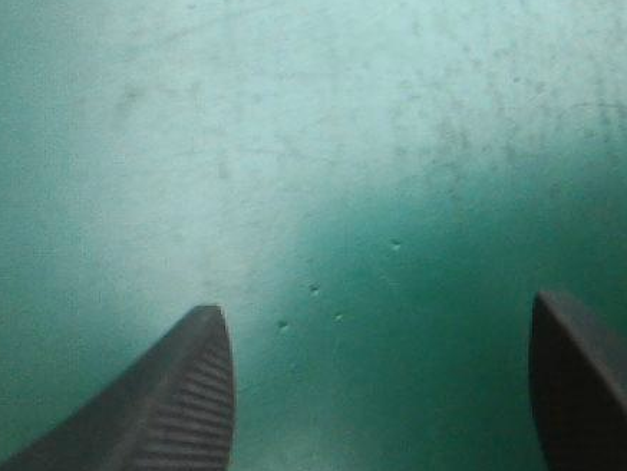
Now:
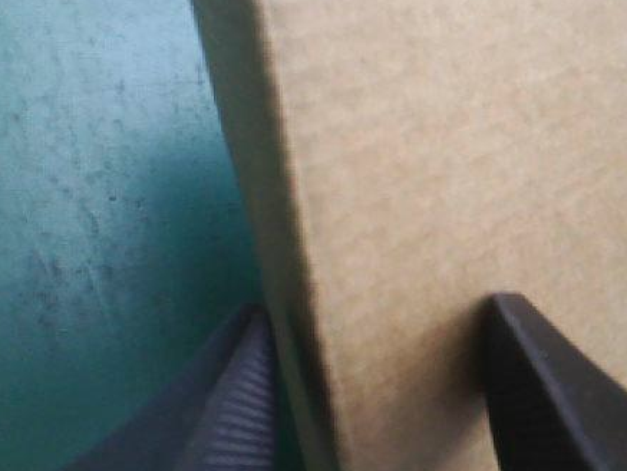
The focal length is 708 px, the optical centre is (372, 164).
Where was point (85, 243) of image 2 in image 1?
[491, 120]
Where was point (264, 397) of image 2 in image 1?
on the gripper
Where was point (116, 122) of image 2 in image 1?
[521, 4]
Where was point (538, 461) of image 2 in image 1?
on the gripper
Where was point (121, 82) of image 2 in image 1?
out of view
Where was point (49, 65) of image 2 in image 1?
out of view
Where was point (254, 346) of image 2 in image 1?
on the gripper
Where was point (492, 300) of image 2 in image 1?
on the gripper
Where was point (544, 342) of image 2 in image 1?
on the gripper
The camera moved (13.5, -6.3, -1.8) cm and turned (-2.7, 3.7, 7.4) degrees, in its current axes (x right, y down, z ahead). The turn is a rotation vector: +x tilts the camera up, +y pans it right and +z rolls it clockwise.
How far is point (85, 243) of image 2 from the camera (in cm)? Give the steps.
Same point in image 1: (491, 120)
Lens distortion: small
Without the rotation = (491, 120) rotated by (2.7, -3.7, -7.4) degrees = (436, 75)
Disparity in x = 436 - 85 = 351 px
Pixels from centre = 436 - 372 = 64 px
Depth = (focal length * move right - pixels from centre * move ahead) / disparity = (708 * 13.5 - 64 * (-1.8)) / 351 = (9558 - (-115.2)) / 351 = 9673.2 / 351 = 27.6 cm
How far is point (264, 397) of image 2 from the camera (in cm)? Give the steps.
Same point in image 1: it moves with the camera, so can't triangulate
Depth ~ 10.5 cm
